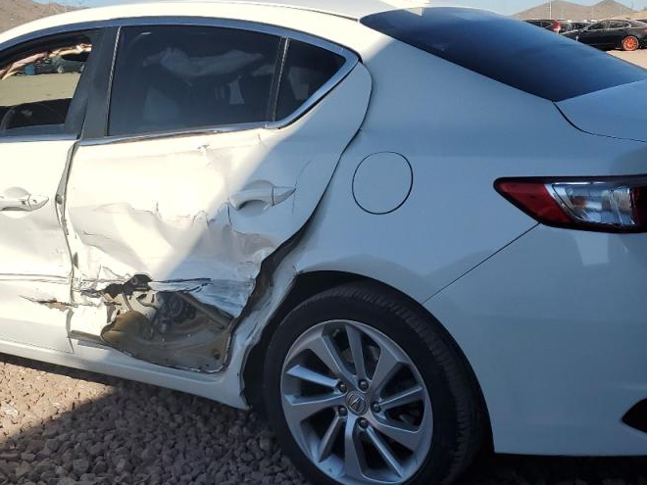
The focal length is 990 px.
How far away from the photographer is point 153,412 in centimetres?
412

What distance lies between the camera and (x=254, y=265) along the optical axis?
328 cm

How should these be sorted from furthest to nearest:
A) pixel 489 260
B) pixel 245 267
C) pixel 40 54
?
pixel 40 54
pixel 245 267
pixel 489 260

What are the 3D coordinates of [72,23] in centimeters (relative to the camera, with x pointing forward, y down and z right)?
(394, -89, -101)

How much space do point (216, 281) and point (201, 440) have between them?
2.70ft

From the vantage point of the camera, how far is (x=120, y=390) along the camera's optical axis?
4.36m

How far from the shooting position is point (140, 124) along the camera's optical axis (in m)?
3.62

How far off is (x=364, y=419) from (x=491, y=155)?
0.94m

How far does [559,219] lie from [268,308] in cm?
105

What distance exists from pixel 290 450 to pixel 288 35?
1.41m

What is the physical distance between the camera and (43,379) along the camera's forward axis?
15.1ft

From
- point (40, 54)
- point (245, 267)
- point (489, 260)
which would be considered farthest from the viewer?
point (40, 54)

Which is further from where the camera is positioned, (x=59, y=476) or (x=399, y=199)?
(x=59, y=476)

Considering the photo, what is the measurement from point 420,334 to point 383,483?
0.56 metres

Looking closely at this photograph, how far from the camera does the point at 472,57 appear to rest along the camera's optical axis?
320cm

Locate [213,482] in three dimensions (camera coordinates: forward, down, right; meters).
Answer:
(3.55, 0.87, -0.40)

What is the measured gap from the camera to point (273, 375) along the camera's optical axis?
3.29 meters

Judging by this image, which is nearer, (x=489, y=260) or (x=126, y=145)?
(x=489, y=260)

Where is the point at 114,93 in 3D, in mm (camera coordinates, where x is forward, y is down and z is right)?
(3712, -565, -794)

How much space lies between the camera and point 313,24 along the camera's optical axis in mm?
3375

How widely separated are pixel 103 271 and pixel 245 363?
691 mm

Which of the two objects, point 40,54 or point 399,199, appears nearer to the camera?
point 399,199

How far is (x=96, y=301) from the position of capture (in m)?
3.71
